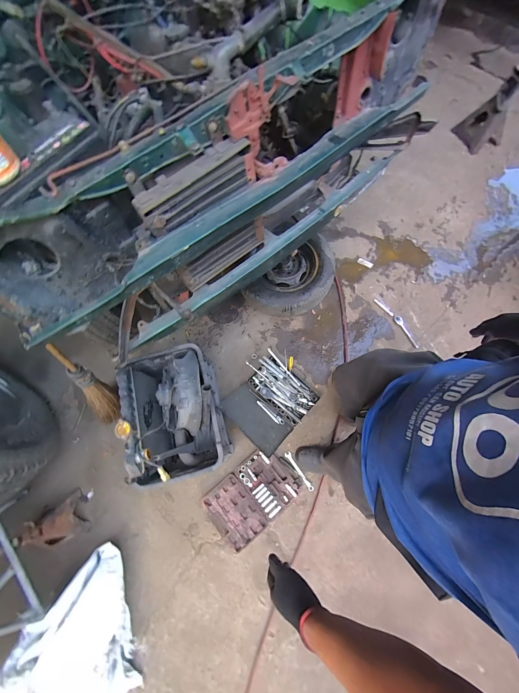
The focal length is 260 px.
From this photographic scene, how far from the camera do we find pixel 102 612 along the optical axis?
102.4 cm

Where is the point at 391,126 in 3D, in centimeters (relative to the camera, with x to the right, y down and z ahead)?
(41.1, -68.3, 81.0)

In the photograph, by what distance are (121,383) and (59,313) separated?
420 mm

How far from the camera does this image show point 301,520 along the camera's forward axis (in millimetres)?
1218

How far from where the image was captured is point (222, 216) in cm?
60.9

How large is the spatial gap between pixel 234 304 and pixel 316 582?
1389 millimetres

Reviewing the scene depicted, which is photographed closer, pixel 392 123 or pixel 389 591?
pixel 392 123

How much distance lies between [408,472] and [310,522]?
1.136 meters

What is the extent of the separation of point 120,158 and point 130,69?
412 millimetres

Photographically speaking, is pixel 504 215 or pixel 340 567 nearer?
pixel 340 567

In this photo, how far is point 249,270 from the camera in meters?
0.878

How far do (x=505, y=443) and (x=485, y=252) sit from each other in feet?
6.279

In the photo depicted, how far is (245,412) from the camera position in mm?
1271

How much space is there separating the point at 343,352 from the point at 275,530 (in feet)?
3.066

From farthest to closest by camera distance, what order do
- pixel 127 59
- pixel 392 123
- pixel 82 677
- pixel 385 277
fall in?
1. pixel 385 277
2. pixel 82 677
3. pixel 392 123
4. pixel 127 59

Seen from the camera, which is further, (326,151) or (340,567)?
(340,567)

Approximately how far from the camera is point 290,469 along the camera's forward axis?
1.269 m

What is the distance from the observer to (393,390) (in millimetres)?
502

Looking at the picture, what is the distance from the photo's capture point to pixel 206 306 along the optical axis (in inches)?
33.80

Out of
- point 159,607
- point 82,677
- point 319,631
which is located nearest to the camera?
point 319,631

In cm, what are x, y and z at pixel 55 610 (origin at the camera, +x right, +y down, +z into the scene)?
(-74.6, 96.3, 95.2)

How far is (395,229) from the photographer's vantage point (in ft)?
5.456

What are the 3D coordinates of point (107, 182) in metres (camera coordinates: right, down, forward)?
(-0.287, -0.310, 0.493)
